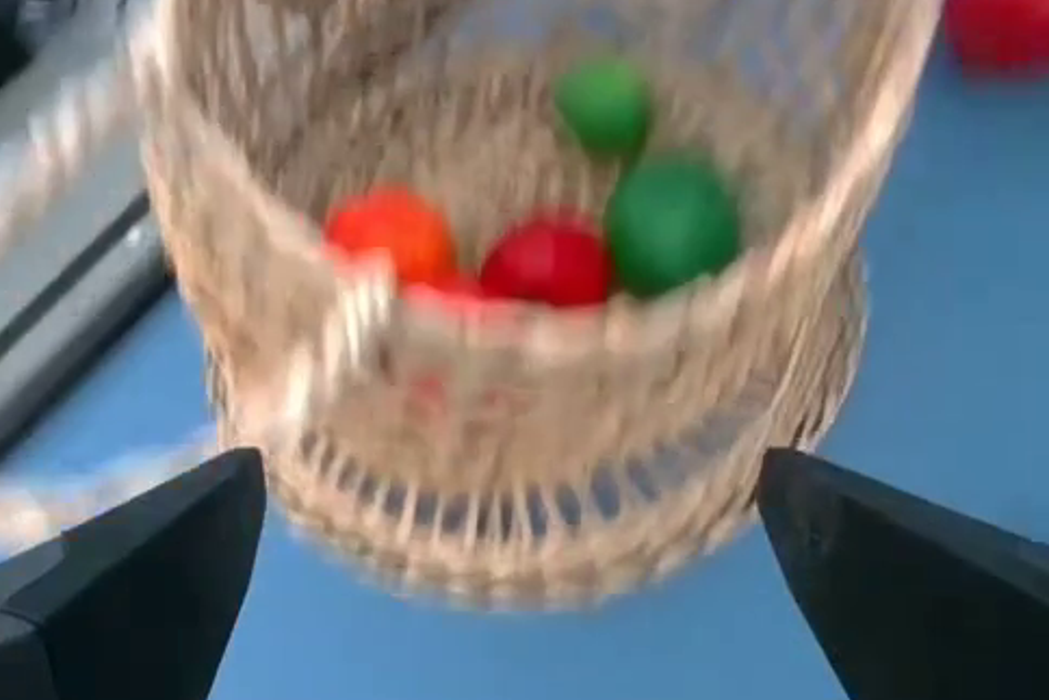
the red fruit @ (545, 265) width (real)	5.8 centimeters
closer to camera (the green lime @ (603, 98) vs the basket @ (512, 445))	the basket
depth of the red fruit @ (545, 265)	33.5 centimeters
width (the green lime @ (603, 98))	5.2 centimeters
